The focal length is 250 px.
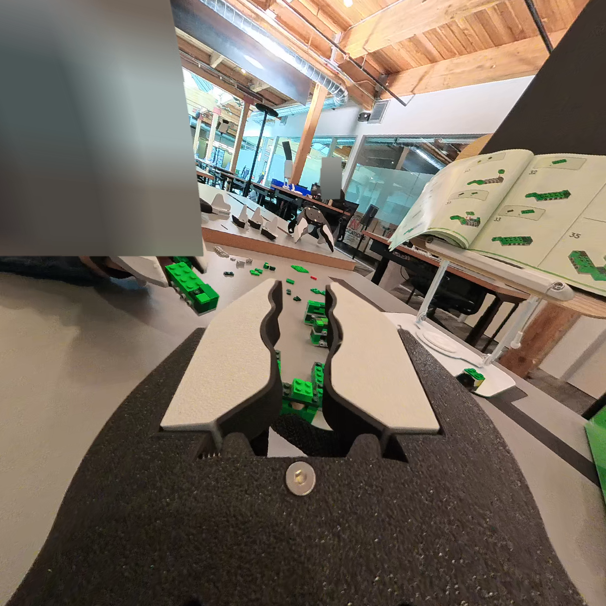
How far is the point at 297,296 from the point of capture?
441mm

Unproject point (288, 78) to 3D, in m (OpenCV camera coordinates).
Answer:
(-0.271, -4.058, 4.594)

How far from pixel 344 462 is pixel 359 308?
0.063 metres

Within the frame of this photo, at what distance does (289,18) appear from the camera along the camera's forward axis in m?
3.982

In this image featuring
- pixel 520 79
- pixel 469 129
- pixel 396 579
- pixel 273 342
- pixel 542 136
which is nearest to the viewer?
pixel 396 579

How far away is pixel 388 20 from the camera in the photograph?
3405 millimetres

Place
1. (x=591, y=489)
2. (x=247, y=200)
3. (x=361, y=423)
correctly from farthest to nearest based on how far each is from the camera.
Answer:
(x=247, y=200)
(x=591, y=489)
(x=361, y=423)

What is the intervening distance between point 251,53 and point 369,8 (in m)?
1.905

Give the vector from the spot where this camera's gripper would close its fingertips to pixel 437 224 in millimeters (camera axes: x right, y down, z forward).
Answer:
(210, -112, 253)

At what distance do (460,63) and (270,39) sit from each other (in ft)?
9.363

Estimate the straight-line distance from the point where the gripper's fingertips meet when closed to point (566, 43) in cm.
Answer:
65.1

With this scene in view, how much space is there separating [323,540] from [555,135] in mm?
586

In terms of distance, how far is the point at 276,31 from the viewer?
3.717m

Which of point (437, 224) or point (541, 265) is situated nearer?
point (541, 265)

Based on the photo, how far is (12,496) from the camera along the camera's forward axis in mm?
115

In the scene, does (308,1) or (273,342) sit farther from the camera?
(308,1)

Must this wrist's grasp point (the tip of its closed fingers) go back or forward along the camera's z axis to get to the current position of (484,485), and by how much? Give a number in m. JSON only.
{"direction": "back", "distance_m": 0.091}

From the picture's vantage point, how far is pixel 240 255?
563 mm

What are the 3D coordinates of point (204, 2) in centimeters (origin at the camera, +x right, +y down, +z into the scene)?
(-129.0, -394.8, 333.5)

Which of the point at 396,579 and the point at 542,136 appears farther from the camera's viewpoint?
the point at 542,136

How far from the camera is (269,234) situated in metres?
0.683

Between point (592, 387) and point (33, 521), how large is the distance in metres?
4.061

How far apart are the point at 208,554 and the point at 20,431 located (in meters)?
0.170

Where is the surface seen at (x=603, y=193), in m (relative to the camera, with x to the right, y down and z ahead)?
(0.382, -0.140, 0.324)

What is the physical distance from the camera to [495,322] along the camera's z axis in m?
3.359

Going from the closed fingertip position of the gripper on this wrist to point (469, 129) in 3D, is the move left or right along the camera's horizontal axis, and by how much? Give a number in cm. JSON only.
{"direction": "right", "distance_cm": 244.0}

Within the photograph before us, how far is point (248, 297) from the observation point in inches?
4.35
